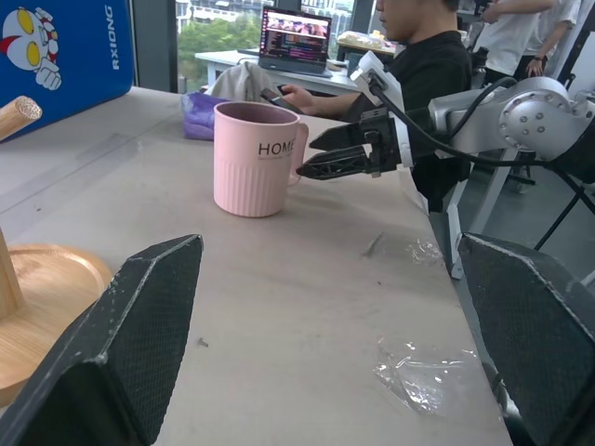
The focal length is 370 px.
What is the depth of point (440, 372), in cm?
22.8
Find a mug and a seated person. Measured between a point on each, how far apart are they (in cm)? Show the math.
Mug: at (256, 158), depth ≈ 32.2 cm
Seated person: at (418, 56), depth ≈ 91.5 cm
Gap across the image ≈ 50.1 cm
Depth gap = 91.5 - 32.2 = 59.3 cm
Total distance = √(gap across the image² + depth gap²) = √(50.1² + 59.3²) = 77.6 cm
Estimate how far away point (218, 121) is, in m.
0.320
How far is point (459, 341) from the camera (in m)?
0.253
